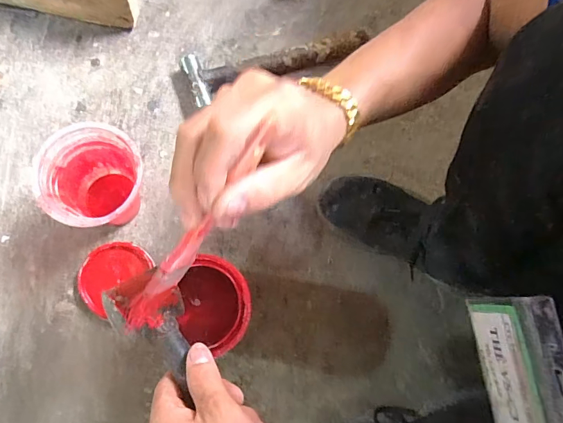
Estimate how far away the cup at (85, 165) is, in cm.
48.6
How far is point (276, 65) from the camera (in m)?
0.582
